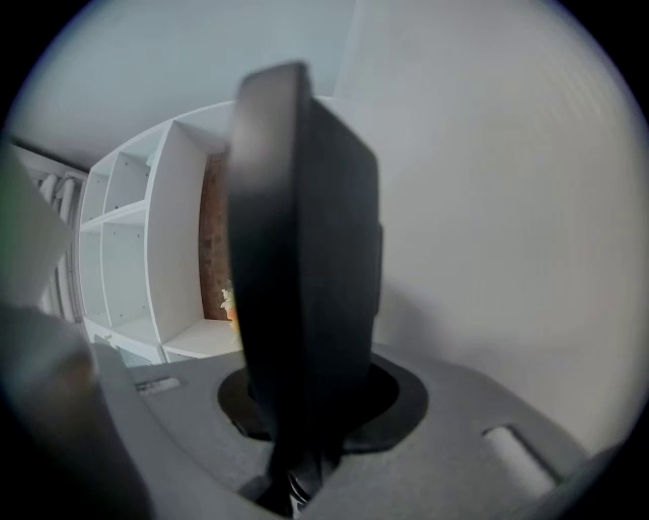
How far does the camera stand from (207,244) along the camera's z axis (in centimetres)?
58.1

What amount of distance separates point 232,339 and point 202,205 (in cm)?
60.0

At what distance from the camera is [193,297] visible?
0.467 metres

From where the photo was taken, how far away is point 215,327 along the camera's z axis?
45.1 cm

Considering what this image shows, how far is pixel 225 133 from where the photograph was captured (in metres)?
0.396

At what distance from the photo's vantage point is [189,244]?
45.4cm

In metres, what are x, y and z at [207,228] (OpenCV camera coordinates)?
(-0.537, -0.151, 0.579)

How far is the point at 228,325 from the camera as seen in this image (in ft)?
1.570

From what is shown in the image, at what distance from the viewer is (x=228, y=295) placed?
36.5cm

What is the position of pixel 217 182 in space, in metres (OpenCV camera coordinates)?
(-0.508, -0.369, 0.578)

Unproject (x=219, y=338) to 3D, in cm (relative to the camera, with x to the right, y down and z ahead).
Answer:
(-33.0, 23.6, 38.6)

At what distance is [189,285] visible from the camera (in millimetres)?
448

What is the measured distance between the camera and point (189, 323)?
42.3cm
